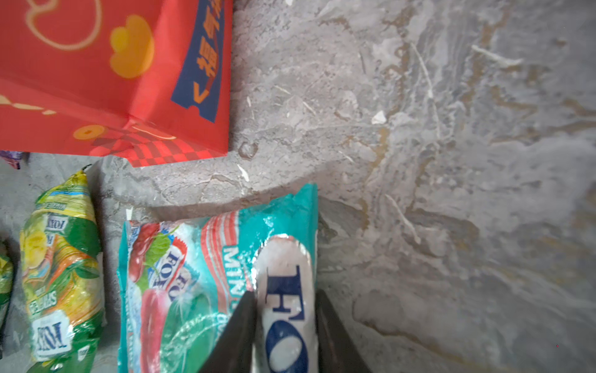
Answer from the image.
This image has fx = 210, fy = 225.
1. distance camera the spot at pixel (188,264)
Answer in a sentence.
In this image, the depth of the spot at pixel (188,264) is roughly 0.111 metres.
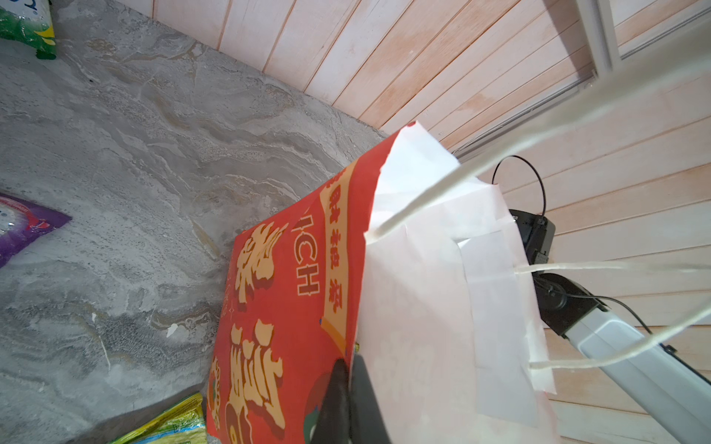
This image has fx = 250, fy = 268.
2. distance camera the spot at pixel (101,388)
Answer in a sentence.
In this image, the depth of the spot at pixel (101,388) is roughly 0.217 metres.
